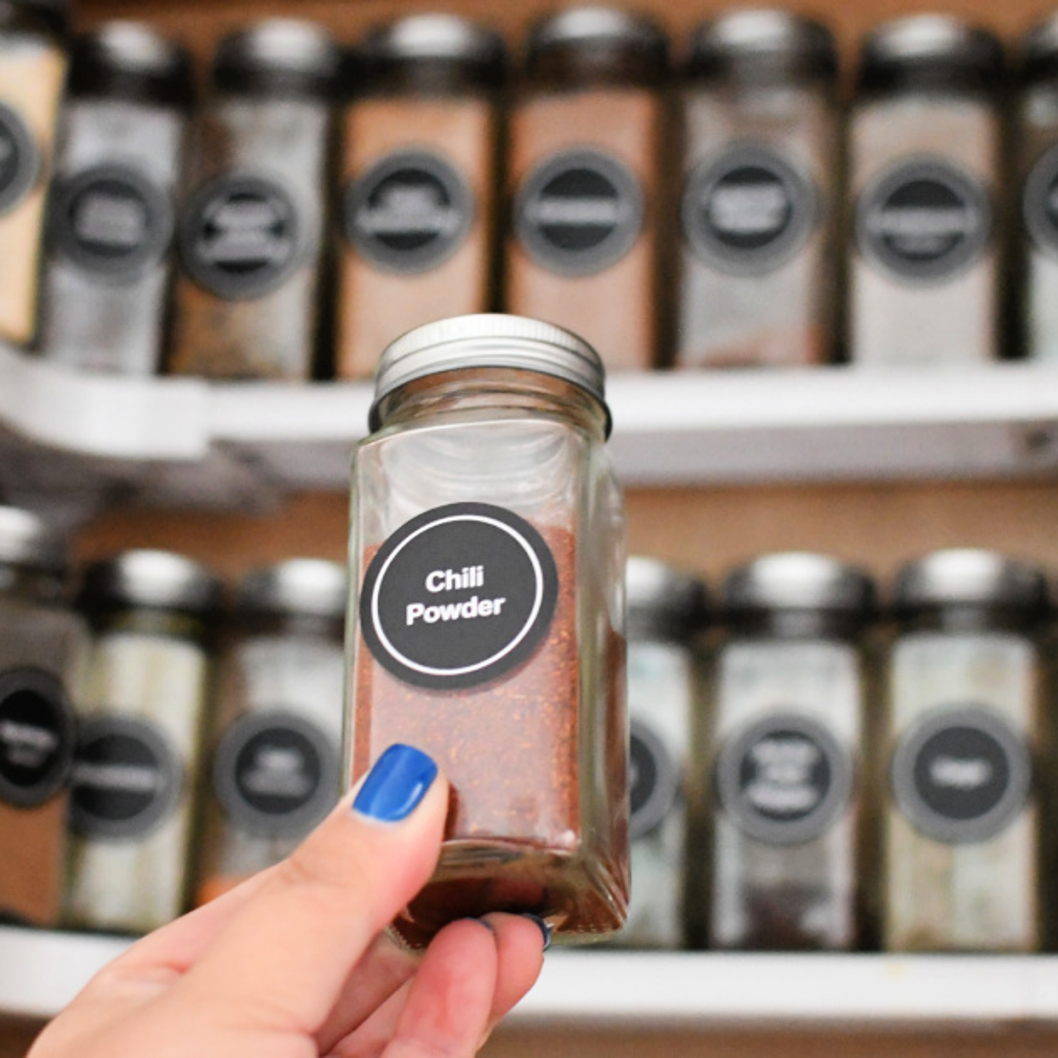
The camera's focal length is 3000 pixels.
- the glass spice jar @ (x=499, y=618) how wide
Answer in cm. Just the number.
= 4.8
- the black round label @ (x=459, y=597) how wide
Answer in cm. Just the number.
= 3.7
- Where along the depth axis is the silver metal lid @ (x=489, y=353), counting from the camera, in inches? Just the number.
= 21.7
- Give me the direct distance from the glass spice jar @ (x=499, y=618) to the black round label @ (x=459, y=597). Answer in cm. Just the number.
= 0.9
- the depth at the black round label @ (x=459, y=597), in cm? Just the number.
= 52.9
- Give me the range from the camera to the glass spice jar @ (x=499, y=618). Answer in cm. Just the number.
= 52.6
